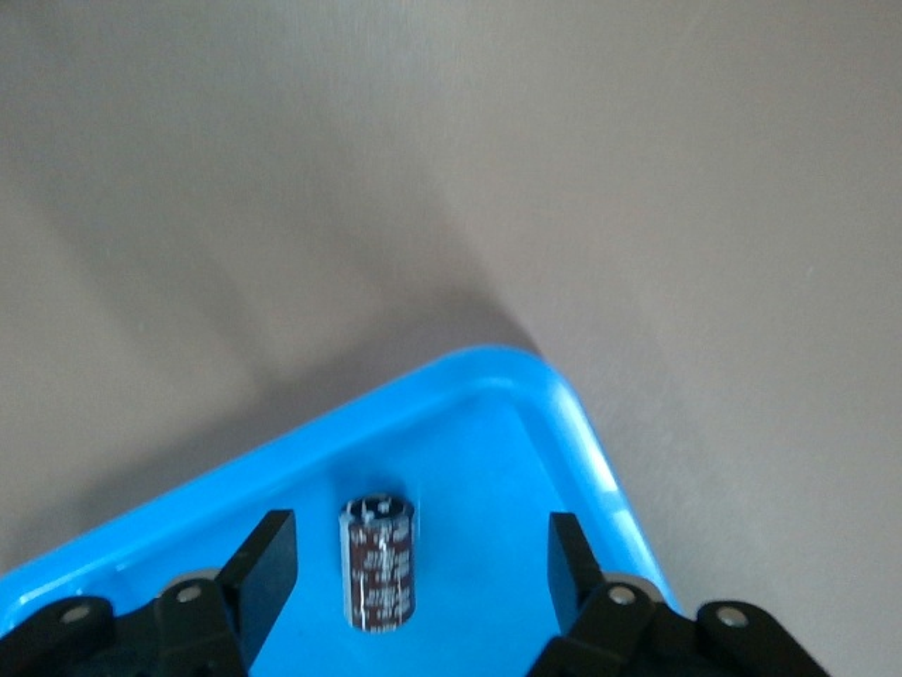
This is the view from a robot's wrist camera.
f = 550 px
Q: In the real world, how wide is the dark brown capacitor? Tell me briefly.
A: Close to 2.7 cm.
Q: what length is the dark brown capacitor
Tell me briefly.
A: It comes to about 5.2 cm.
